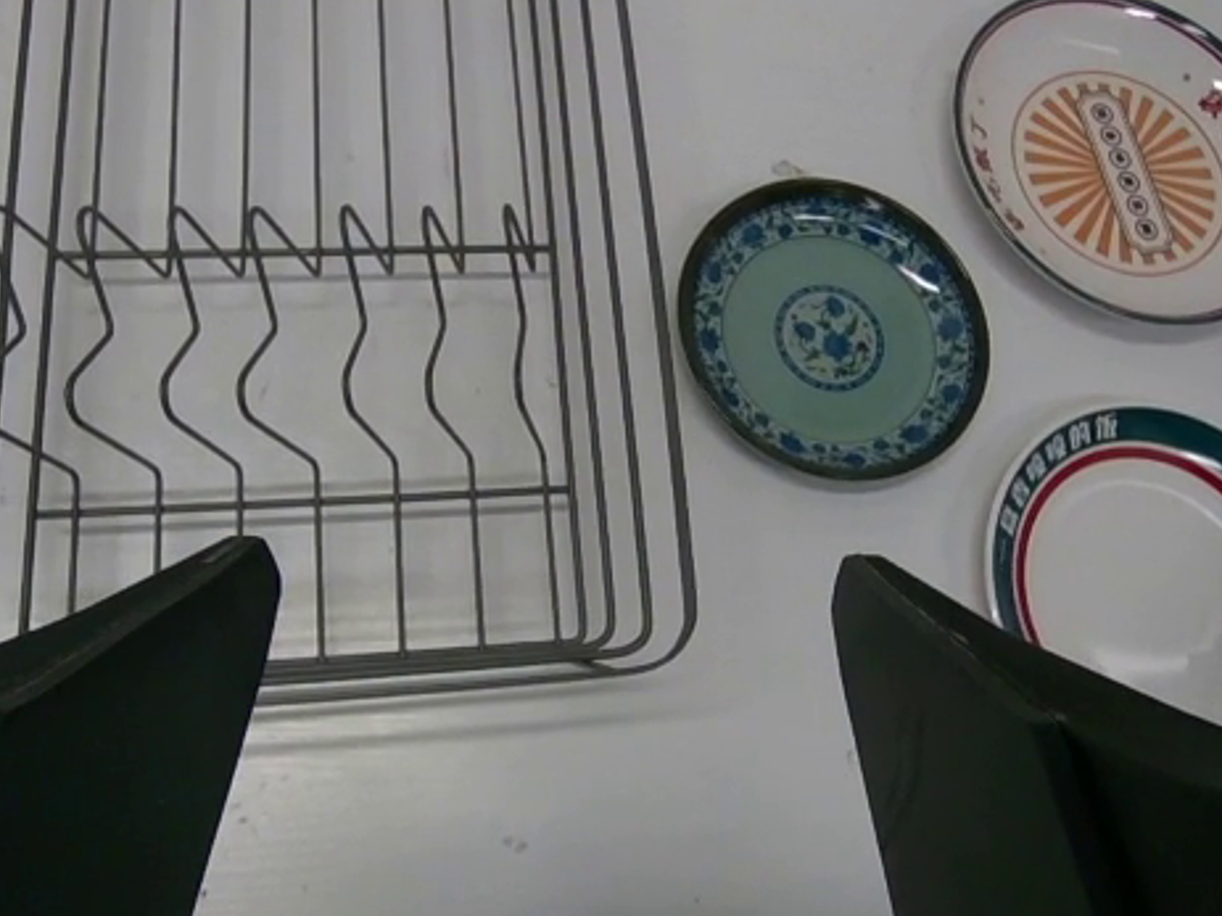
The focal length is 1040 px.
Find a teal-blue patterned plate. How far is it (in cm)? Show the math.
Position in the image: (835, 333)
Opposite edges: (744, 195), (923, 463)
Size in the image = √((923 - 744)² + (463 - 195)²) = 322 px
True size ≈ 15.0 cm
Distance from the camera = focal length × true size / size in the image = 1040 × 15.0 / 322 = 48.4 cm
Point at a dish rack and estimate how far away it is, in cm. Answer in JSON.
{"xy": [265, 228], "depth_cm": 46.4}
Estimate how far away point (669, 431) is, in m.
0.47
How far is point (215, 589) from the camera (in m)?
0.13
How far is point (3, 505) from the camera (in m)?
0.41
